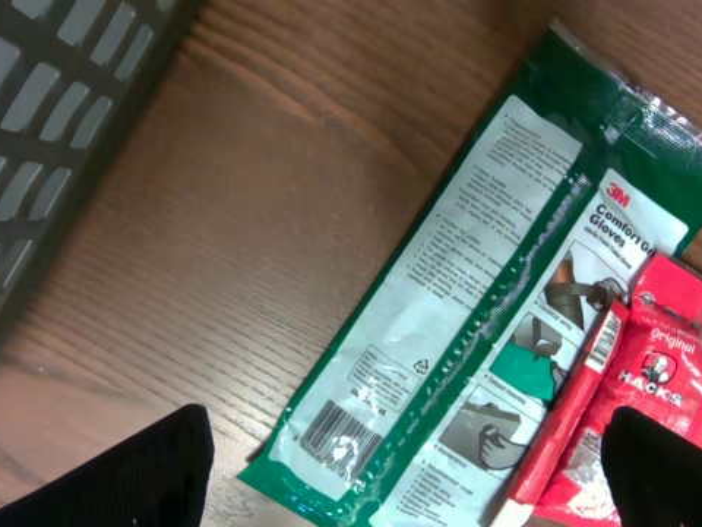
> Which word, left or right, makes 'the red snack packet at pixel [701, 366] is not to the ___ of the gripper' true from the camera's view?
Left
> Suppose the picture is mirrored top-to-bottom. Is the red snack packet at pixel [701, 366] then to the right or left of the white barcode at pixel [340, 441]?
Right
> To centre the grey slatted plastic basket at pixel [47, 65] by trimming the frame, which side should I trim, left or right?
Right
